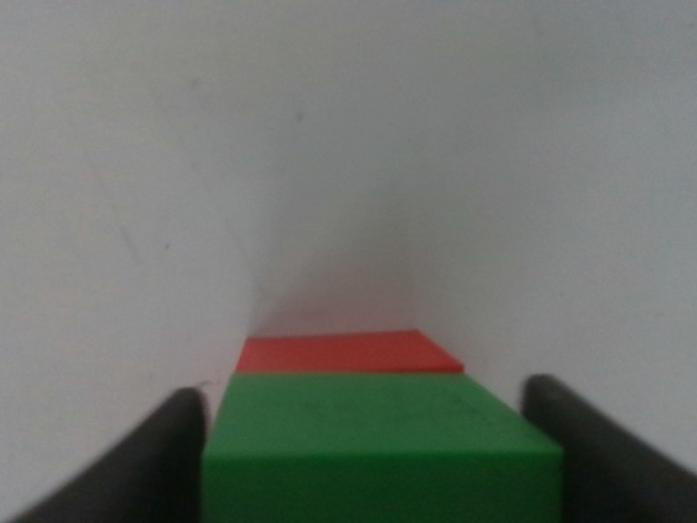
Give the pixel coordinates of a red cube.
x=344, y=353

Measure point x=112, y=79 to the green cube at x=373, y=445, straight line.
13.0 cm or so.

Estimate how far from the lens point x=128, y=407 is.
Point x=128, y=407 sits about 18.3 cm away.

